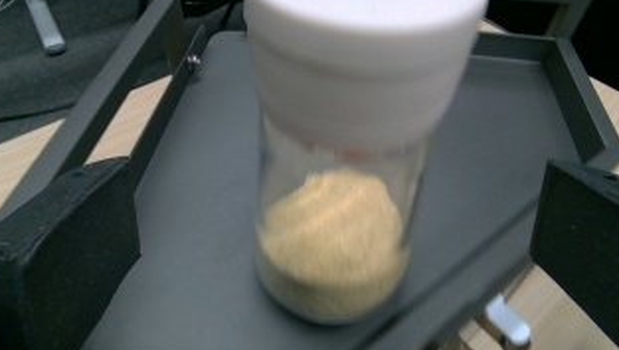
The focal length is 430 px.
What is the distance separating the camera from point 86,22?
2.179 m

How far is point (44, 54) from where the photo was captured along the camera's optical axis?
77.80 inches

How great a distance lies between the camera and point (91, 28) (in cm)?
214.3

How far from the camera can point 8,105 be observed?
67.80 inches

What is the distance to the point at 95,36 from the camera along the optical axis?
2090 millimetres

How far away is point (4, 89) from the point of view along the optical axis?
1789mm

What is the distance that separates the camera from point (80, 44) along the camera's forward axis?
204.0 cm

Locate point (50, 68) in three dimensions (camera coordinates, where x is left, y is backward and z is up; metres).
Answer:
(1.192, -1.902, 0.491)

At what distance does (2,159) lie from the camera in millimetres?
406

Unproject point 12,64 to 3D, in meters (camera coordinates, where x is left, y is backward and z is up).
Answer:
(1.378, -1.910, 0.513)
